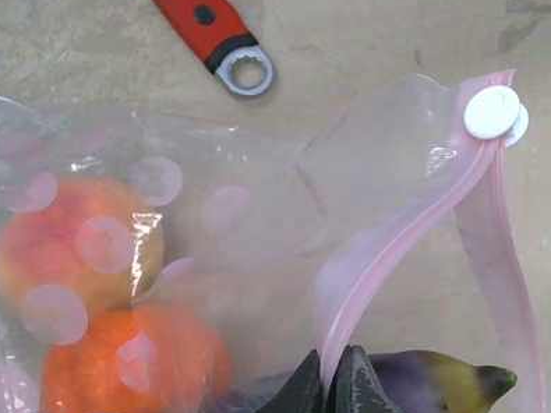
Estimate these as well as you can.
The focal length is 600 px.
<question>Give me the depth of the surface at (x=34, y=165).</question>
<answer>The depth is 35.3 centimeters.</answer>
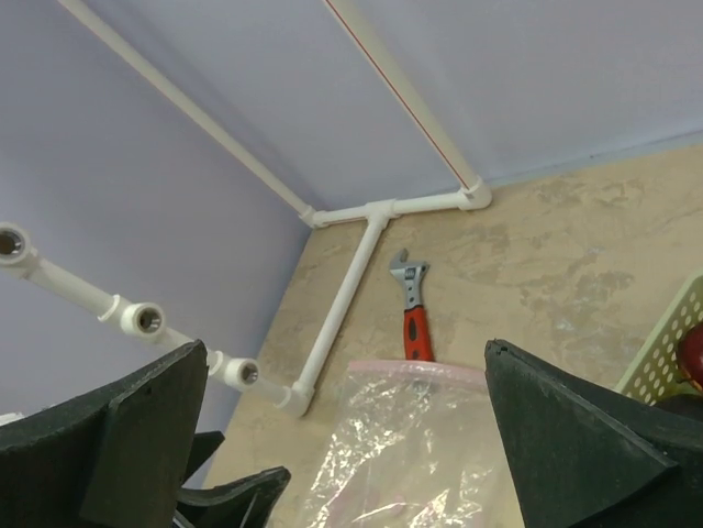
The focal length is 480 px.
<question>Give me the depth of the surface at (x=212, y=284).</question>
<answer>The depth is 84.2 centimeters.</answer>
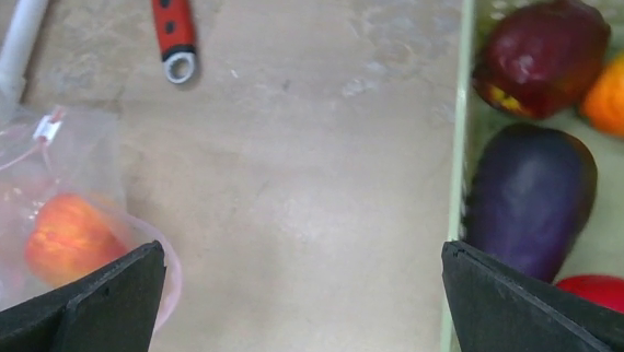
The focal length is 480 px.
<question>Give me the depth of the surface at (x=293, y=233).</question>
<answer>The depth is 39.4 centimeters.</answer>
